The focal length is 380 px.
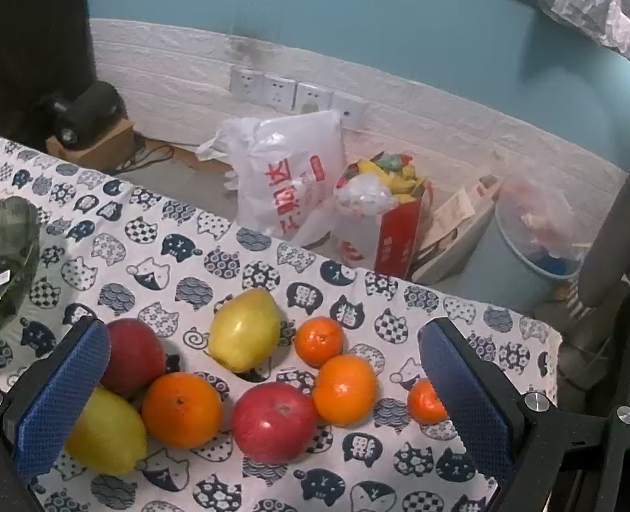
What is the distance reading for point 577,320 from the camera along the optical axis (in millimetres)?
581

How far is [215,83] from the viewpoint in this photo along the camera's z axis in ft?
2.85

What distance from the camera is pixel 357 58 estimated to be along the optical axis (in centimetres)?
72.6

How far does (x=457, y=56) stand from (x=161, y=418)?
0.78m

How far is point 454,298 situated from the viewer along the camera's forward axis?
42.3 centimetres

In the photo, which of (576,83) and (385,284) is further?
(576,83)

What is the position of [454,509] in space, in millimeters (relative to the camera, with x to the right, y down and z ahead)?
(140, 242, 282)

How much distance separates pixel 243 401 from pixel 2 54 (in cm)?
96.5

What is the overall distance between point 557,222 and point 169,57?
1.00 meters

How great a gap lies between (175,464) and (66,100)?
1031 millimetres

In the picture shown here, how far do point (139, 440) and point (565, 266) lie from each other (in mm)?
747

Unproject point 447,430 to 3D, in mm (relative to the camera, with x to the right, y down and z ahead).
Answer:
(139, 178, 338)

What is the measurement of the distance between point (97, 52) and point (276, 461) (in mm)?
1167

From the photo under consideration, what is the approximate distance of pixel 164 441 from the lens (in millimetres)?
266

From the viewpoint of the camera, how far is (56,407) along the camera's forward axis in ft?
0.23

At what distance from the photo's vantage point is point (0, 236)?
1.236 feet

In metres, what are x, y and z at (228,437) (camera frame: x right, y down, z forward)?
(-0.073, 0.166, 0.307)

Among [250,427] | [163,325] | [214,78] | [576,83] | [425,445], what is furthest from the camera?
[214,78]

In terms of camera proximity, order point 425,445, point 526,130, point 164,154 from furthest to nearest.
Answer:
point 164,154, point 526,130, point 425,445

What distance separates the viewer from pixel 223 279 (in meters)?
0.40

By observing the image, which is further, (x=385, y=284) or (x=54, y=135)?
(x=54, y=135)

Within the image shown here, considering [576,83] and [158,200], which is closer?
[158,200]

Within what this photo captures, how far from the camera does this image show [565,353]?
30.44 inches
